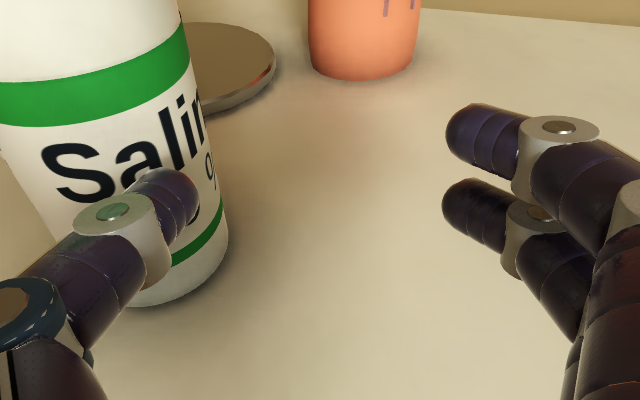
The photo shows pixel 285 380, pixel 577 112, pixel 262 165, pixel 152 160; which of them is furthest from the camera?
pixel 577 112

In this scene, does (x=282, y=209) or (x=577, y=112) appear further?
(x=577, y=112)

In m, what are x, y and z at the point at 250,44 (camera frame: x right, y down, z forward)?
(-0.059, -0.131, 0.371)

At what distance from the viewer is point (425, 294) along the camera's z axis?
20.4 centimetres

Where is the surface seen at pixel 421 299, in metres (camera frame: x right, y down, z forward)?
(0.047, 0.046, 0.202)

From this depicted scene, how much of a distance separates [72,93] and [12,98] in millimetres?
16

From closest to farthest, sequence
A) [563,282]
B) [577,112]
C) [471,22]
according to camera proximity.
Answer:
[563,282] → [577,112] → [471,22]

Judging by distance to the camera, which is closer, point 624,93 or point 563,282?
point 563,282

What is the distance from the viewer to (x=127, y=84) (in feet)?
0.431

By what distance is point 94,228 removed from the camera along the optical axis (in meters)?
0.100

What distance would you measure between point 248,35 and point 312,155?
166 millimetres

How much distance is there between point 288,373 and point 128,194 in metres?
0.103

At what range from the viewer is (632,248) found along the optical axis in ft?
0.206

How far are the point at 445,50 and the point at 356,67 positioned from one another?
0.327 feet

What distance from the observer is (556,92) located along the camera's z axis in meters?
0.334

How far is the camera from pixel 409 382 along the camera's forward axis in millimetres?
174

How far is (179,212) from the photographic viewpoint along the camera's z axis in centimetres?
11.8

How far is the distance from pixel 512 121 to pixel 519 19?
398 millimetres

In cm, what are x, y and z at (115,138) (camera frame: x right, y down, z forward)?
(-6.4, -1.9, 13.8)

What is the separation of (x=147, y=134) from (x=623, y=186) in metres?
0.131

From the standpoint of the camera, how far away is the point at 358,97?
1.084 ft

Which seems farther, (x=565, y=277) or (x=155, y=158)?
(x=155, y=158)

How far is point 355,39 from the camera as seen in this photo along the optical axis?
324 millimetres
